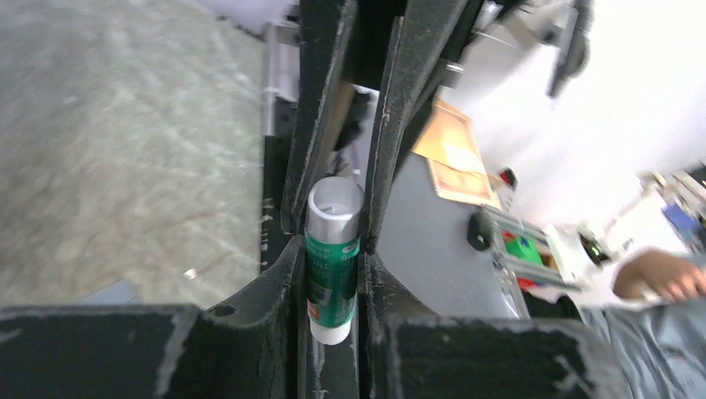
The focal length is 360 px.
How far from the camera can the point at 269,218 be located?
1.463 ft

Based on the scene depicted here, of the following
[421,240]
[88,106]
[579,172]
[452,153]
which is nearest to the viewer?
[88,106]

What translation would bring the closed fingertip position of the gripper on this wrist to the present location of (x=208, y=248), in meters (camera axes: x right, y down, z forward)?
(-0.146, 0.032, 0.231)

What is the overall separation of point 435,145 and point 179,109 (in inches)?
21.07

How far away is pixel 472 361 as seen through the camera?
3.1cm

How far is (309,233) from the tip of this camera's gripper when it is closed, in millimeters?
37

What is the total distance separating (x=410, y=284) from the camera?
0.546 metres

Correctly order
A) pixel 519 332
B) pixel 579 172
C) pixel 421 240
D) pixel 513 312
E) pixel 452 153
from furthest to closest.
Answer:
pixel 579 172 > pixel 452 153 > pixel 513 312 > pixel 421 240 > pixel 519 332

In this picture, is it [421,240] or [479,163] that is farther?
[479,163]

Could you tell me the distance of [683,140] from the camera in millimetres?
1540

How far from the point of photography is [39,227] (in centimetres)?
29.8

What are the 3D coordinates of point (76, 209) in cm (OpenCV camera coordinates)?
(-24.9, 0.7, 32.0)

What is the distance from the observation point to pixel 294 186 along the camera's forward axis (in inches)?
4.22

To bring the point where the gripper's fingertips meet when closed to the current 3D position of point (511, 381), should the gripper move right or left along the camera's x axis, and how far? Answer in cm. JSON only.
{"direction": "right", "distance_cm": 2.0}

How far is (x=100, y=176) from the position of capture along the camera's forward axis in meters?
0.346

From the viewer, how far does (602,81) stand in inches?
45.02

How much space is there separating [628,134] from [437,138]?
1119 millimetres

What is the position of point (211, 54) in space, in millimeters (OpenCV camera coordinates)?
(-207, -217, 525)

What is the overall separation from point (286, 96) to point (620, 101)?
49.65 inches

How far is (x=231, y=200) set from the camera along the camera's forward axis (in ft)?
1.396

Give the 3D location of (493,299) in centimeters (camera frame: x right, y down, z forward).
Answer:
(26.3, 18.3, 66.8)

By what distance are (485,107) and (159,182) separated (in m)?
1.028

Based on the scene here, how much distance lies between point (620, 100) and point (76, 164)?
5.051ft

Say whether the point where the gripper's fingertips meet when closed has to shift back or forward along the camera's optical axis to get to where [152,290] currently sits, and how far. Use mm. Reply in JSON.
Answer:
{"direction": "forward", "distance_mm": 178}

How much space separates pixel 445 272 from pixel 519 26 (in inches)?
20.49

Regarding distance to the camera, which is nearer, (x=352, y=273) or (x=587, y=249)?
(x=352, y=273)

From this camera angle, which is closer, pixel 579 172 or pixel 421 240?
pixel 421 240
